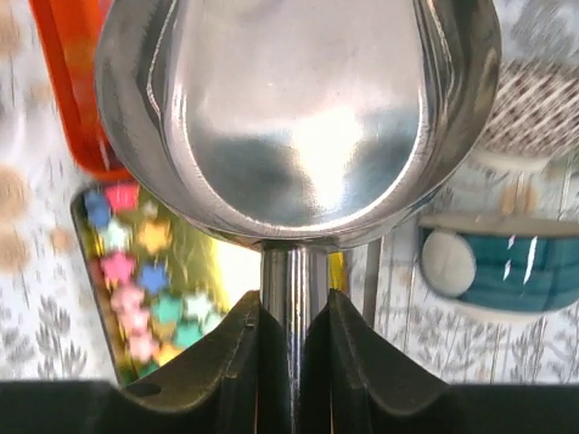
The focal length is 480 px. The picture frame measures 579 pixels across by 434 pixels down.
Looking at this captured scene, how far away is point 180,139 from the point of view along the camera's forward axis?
123 mm

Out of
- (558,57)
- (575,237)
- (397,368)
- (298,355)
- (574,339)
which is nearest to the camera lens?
(397,368)

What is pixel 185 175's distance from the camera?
12.3 centimetres

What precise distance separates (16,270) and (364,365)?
33.8 centimetres

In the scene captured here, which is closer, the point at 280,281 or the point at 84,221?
the point at 280,281

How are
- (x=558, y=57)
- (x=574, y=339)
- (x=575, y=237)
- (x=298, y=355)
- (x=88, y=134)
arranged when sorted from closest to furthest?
(x=298, y=355) → (x=575, y=237) → (x=88, y=134) → (x=558, y=57) → (x=574, y=339)

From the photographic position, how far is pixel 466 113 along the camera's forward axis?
121 mm

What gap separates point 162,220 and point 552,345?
0.38 metres

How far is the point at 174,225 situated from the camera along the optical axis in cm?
35.2

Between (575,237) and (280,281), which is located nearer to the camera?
(280,281)

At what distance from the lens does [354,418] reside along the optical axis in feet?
0.25

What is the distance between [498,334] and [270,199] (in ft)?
1.27

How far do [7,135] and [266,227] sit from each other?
0.948ft

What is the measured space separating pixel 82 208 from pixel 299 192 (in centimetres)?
25.9

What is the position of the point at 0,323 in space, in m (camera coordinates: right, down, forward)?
(-0.214, 0.080, 0.353)

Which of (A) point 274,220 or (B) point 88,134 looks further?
(B) point 88,134

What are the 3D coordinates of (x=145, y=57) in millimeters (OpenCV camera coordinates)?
(-37, -41, 124)

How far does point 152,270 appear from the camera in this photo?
13.72 inches

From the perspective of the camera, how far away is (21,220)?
0.34 m

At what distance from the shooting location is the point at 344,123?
0.386ft

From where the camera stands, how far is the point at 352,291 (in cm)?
39.9

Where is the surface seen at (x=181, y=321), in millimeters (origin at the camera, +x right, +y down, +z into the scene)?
(-81, 79, 358)

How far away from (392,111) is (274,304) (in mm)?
56
